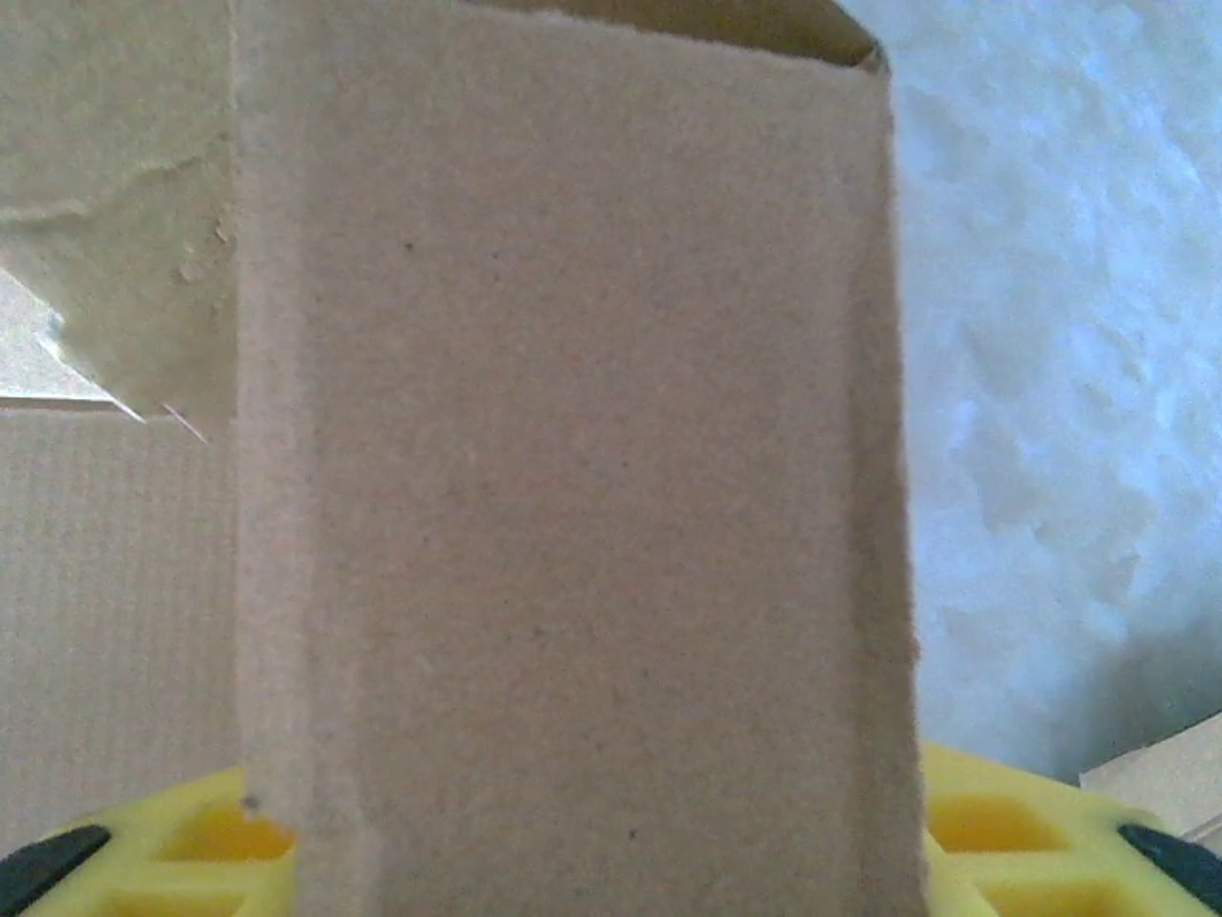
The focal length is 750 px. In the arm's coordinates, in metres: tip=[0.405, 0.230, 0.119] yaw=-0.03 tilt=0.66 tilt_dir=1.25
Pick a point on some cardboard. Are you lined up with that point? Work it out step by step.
Cardboard: at (575, 629)
Spot straight below the gripper: (616, 750)
Offset right in the image ≈ -0.013 m
Offset up in the image ≈ 0.016 m
Image right, in the arm's axes = (cos(yaw), sin(yaw)) = (cos(-0.03), sin(-0.03)) = (1.000, -0.030)
Image up, in the arm's axes = (-sin(yaw), cos(yaw)) = (0.030, 1.000)
Move = offset right × image right + offset up × image up = -0.013 × (1.000, -0.030) + 0.016 × (0.030, 1.000) = (-0.013, 0.016) m
New position = tip + move = (0.405, 0.230) + (-0.013, 0.016) = (0.392, 0.246) m
Length of the move = √((-0.013)² + 0.016²) = 0.021 m
Lined up (within 0.02 m)? 0.021 ≥ 0.02, so no
